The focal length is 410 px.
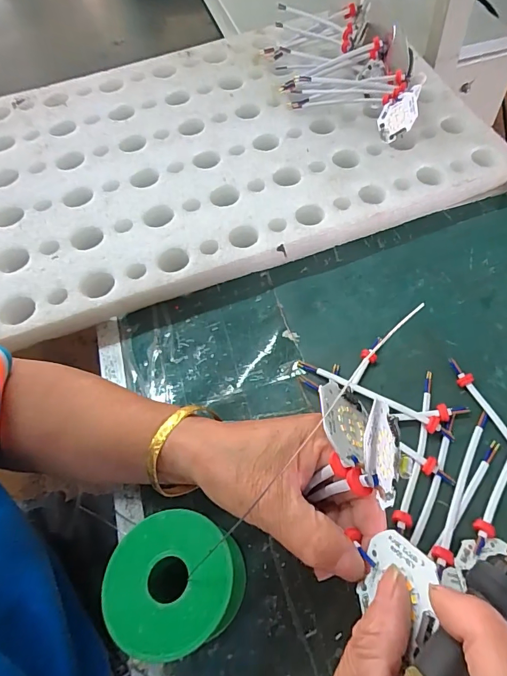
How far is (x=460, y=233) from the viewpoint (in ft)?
1.361

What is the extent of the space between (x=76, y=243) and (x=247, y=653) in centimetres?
36.5

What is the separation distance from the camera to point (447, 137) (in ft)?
1.424

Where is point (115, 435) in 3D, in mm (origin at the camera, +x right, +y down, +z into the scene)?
(-87, 61, 277)

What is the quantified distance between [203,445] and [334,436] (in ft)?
0.273

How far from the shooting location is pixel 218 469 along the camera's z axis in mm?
227

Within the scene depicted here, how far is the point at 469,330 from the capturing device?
1.173ft

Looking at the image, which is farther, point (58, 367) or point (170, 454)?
point (58, 367)

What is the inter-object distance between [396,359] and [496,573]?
8.76 inches

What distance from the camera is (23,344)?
391 mm

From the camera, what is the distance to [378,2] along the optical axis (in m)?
0.716

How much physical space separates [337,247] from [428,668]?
0.354 meters

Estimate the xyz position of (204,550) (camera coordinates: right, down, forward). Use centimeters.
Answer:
(-2.6, 11.8, 23.9)

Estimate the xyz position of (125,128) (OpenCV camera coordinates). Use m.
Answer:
(-0.148, -0.248, 0.486)

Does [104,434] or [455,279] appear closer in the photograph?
[104,434]

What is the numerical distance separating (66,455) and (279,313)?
0.678ft

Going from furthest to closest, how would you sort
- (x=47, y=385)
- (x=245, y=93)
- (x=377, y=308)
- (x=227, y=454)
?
(x=245, y=93)
(x=377, y=308)
(x=47, y=385)
(x=227, y=454)

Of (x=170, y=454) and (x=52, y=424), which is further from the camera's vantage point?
(x=52, y=424)

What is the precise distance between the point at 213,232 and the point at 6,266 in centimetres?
19.4

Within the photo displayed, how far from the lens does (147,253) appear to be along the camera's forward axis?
39.5cm

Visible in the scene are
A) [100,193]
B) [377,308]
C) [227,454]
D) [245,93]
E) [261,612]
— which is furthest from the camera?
[245,93]

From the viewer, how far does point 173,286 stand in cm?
38.5

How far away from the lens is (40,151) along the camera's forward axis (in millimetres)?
482
